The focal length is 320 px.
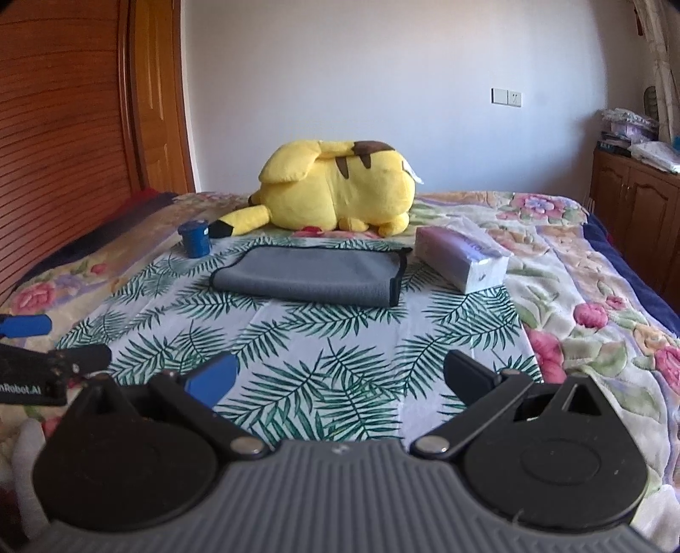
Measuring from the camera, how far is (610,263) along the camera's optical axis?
20.71 inches

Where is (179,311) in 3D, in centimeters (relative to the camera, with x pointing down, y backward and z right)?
(4.5, -40.5, -23.2)

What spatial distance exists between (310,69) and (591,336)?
1.688 metres

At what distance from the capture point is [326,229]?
722mm

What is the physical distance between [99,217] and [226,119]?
1.189 m

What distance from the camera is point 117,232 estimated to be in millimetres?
695

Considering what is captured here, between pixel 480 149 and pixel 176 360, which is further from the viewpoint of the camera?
pixel 480 149

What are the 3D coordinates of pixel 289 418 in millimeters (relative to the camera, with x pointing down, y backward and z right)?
(124, -259, -47)

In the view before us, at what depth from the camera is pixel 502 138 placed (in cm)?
135.9

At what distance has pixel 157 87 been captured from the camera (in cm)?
132.8

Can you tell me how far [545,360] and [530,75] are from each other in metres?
1.583

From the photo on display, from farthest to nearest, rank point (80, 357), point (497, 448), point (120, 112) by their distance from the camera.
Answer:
point (120, 112), point (80, 357), point (497, 448)

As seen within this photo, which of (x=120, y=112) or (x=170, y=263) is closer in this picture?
(x=170, y=263)

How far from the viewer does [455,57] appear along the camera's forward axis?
121.8 cm

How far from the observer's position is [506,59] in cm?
114.6

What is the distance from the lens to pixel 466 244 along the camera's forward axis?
0.446 metres

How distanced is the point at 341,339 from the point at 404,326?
0.258ft

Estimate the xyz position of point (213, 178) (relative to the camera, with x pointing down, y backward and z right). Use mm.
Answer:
(-648, -1844, -827)

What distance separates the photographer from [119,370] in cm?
29.8

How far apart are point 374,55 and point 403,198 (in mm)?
1152

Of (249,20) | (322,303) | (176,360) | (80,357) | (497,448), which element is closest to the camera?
(497,448)

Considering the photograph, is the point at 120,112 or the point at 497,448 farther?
the point at 120,112

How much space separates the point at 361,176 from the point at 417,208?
23.9cm
